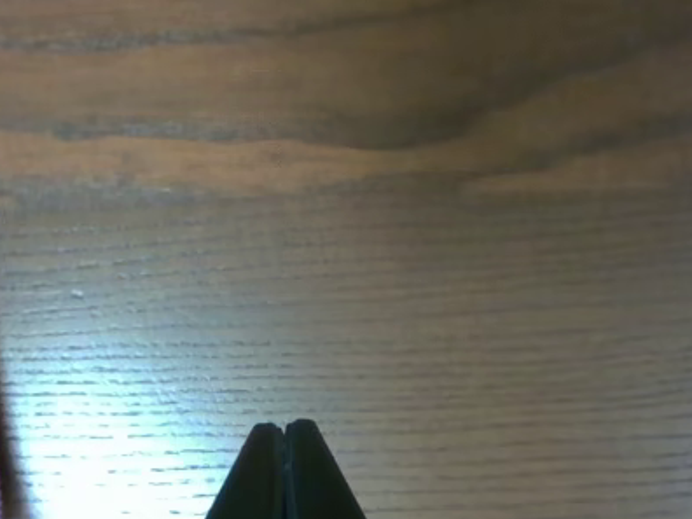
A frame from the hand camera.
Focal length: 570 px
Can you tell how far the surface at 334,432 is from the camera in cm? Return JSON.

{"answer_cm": 18.3}

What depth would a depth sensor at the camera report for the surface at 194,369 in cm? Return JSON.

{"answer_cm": 17.6}

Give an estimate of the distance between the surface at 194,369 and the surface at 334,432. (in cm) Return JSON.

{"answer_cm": 4.9}

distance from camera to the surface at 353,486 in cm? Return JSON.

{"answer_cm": 18.6}

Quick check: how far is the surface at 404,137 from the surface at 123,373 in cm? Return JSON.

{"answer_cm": 11.4}

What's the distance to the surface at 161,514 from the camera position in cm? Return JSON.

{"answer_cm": 18.2}

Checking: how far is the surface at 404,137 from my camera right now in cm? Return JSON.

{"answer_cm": 17.3}

